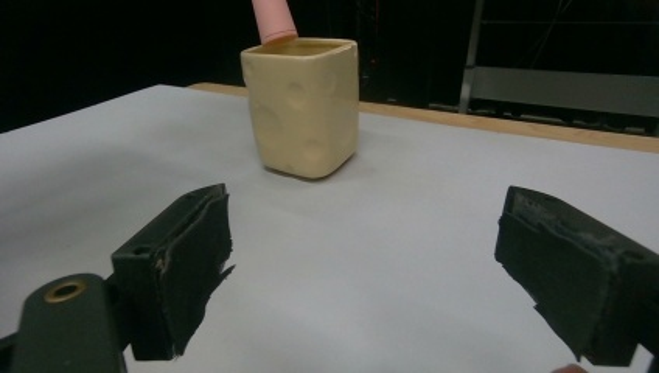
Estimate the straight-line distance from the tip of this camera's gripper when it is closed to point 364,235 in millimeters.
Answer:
136

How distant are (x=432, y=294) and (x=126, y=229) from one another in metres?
0.23

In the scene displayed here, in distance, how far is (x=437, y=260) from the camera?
0.22 metres

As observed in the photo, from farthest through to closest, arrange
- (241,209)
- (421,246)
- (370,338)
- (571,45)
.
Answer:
(571,45) > (241,209) > (421,246) > (370,338)

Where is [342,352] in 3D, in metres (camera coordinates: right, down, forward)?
(0.007, 0.084, 0.171)

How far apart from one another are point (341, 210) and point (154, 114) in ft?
1.24

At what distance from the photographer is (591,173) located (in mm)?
297

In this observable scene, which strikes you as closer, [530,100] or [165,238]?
[165,238]

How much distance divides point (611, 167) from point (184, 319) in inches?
14.62

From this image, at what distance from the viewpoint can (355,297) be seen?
0.651ft

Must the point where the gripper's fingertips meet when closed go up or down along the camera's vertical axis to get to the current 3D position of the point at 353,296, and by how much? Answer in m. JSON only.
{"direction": "down", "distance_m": 0.058}

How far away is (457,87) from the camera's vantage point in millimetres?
1626

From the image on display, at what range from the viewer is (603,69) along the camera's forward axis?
1487 millimetres

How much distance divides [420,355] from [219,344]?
10.4cm

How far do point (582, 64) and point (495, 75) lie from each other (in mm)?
390

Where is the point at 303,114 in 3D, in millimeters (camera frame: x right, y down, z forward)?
(-20, -58, 272)

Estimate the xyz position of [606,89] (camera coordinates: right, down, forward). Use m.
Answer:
(1.114, -0.388, 1.344)

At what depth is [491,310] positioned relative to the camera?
18.6cm

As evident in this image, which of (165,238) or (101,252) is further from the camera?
(101,252)

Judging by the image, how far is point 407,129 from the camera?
40.2 cm

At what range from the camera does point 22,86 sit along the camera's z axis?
65.1cm

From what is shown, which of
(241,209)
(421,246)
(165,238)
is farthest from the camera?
(241,209)

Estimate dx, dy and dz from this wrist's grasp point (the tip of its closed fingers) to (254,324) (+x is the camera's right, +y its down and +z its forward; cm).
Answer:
(-5.0, 7.0, 7.5)

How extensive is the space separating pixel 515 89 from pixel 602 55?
380 millimetres

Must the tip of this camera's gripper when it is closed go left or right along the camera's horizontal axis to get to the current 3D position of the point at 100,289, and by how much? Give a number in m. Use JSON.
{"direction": "left", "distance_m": 0.049}

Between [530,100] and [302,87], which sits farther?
[530,100]

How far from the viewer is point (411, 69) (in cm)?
171.7
